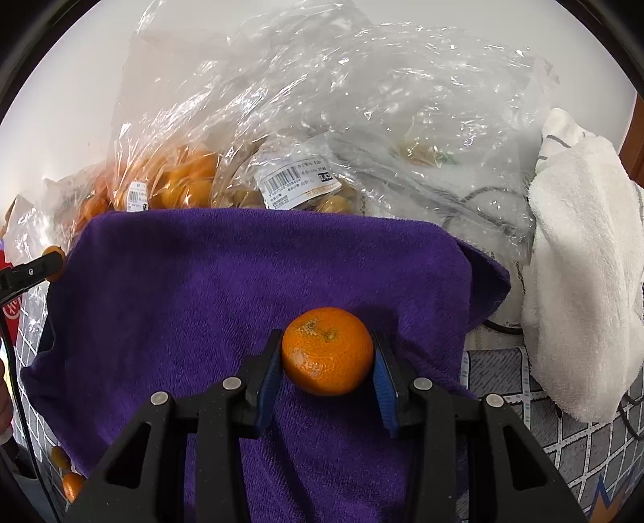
<question>How far off is the surface at (141,125) from whoever took this picture, in cm?</question>
<answer>17.8</answer>
<question>What's the distance from my viewpoint to the surface at (435,260), in cm?</question>
<answer>11.6</answer>
<question>Measure the surface at (314,396) to the surface at (482,357), straight line. In cm, please.</question>
<answer>9.6</answer>
